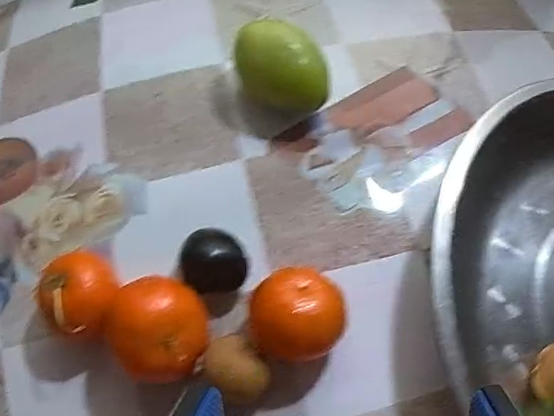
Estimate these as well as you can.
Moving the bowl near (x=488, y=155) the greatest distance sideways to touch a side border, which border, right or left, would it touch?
Left
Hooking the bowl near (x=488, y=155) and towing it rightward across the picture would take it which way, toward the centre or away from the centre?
Away from the centre
